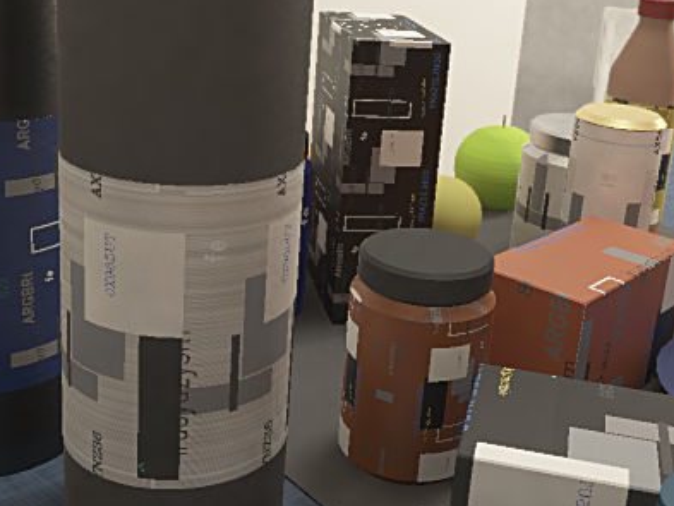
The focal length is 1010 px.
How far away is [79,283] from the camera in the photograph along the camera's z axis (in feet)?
1.173

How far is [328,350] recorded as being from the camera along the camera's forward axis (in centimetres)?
57.0

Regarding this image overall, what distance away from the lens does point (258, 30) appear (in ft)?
1.058

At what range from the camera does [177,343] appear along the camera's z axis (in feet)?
1.156

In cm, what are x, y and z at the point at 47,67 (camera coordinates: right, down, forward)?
(-11.2, -7.2, 39.5)

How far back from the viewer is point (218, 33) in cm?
31.7

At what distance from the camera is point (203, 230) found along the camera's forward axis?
1.113ft

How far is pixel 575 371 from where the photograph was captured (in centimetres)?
47.4

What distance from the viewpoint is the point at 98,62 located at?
12.73 inches

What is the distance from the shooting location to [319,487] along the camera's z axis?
0.447 meters
